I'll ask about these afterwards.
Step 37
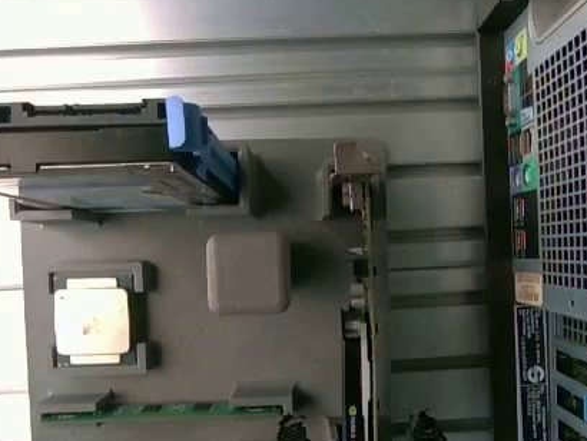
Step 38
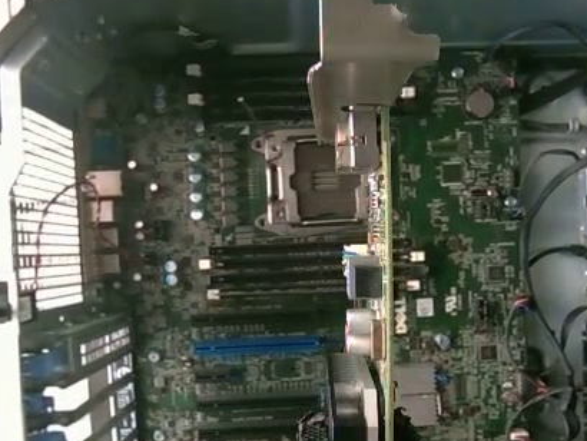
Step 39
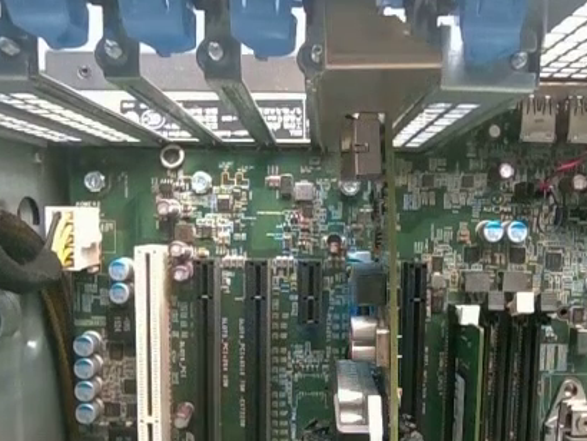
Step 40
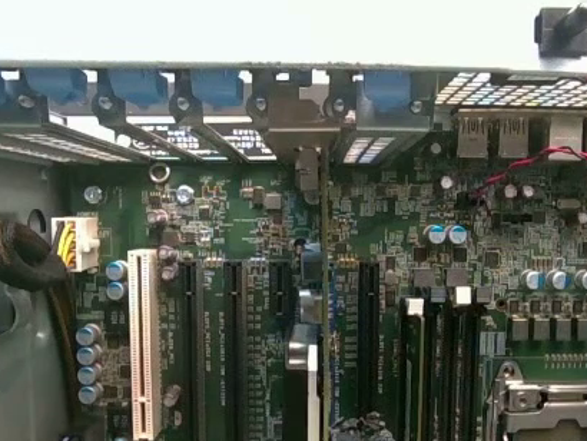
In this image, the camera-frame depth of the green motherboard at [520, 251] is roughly 256 millimeters.
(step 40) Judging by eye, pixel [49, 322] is 258 millimeters from the camera.
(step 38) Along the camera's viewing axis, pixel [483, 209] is 398 millimeters out.
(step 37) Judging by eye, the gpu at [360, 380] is 259 millimeters from the camera.
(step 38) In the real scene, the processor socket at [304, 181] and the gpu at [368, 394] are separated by 285 millimeters, point to point.
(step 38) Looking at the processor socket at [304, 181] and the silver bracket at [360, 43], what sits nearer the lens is the silver bracket.
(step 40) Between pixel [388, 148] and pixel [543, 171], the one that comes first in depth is pixel [388, 148].
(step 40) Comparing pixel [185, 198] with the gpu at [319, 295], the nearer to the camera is the gpu at [319, 295].
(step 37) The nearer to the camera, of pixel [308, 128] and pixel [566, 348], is pixel [566, 348].
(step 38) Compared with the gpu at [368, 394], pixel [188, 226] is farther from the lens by 280 millimeters.
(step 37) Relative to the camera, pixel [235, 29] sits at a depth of 355 millimeters.
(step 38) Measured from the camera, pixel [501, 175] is 407 millimeters away.
